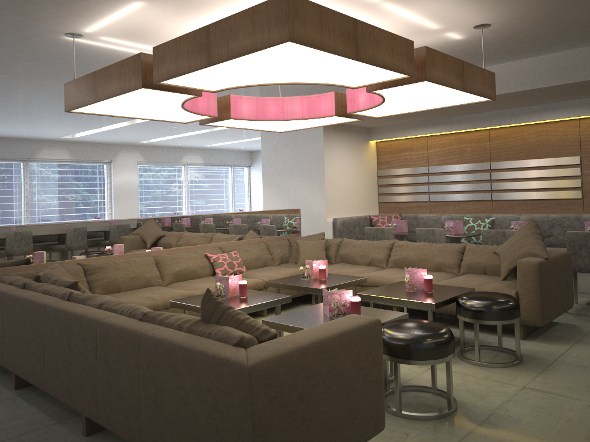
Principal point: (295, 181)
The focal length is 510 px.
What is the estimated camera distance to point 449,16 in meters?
3.88

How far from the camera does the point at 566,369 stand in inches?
129

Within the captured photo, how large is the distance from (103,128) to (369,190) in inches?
201

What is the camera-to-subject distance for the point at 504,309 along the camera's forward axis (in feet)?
11.0

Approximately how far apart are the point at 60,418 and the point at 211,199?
36.5ft

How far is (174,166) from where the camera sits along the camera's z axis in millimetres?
13017

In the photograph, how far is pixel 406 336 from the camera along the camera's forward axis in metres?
2.68

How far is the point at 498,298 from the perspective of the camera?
3.44m

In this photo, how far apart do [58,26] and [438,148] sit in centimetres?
519

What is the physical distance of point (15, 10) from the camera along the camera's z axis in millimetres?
3449

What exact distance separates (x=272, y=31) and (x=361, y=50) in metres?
0.58

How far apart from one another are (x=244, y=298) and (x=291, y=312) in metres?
0.64

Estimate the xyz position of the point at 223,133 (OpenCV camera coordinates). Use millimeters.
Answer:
(-1450, -973, 10377)

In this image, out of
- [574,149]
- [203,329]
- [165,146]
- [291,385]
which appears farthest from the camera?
[165,146]

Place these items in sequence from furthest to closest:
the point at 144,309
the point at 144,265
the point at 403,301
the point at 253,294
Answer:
the point at 144,265 → the point at 253,294 → the point at 403,301 → the point at 144,309

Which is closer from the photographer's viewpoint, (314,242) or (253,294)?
(253,294)

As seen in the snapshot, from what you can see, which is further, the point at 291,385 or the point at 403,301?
the point at 403,301

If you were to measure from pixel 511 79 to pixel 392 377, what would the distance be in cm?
352

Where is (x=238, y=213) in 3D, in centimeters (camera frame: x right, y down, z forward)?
(-65, 38, 584)

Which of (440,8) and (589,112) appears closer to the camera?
(440,8)

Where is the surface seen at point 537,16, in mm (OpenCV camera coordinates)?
(1875, -1271, 3943)

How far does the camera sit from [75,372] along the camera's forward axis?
2.54 metres

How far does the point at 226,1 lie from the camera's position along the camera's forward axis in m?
3.42
